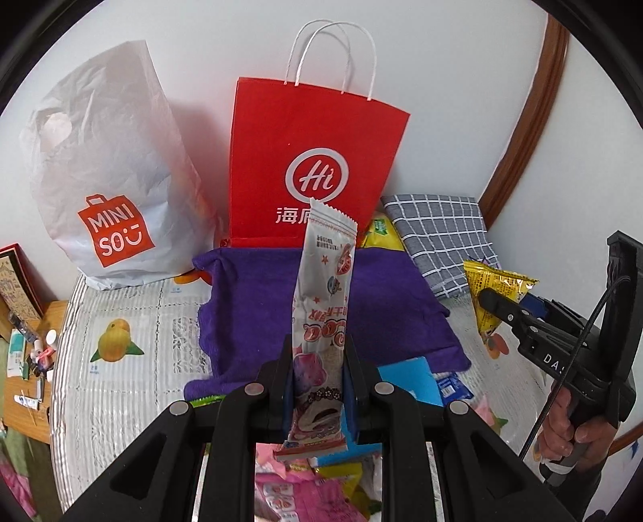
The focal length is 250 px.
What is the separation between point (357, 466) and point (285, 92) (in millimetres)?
393

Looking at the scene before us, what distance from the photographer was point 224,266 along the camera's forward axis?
0.334 meters

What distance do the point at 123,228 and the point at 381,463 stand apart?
1.335 ft

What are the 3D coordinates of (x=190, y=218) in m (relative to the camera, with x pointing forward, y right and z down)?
(0.283, -0.164, -0.078)

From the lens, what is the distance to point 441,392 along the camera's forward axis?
28.4 centimetres

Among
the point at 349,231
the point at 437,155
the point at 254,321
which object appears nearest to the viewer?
the point at 349,231

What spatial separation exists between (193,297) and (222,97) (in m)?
0.297

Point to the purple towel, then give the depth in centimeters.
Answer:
(249, 305), 32.9 centimeters

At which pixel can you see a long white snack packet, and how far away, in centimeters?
(326, 288), 8.8 centimeters

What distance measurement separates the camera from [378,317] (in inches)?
14.33

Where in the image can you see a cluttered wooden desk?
(28,353)

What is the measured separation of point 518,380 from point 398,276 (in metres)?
0.327

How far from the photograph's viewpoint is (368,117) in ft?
0.843

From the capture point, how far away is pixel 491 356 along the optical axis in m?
0.356

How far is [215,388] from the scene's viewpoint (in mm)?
210

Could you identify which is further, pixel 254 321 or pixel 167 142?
pixel 254 321

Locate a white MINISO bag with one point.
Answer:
[109, 172]

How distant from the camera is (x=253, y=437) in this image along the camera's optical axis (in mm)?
60

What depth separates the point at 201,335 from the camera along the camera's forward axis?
0.256m

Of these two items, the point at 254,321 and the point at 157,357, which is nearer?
the point at 157,357

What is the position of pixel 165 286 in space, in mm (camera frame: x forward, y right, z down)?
(316, -225, 11)
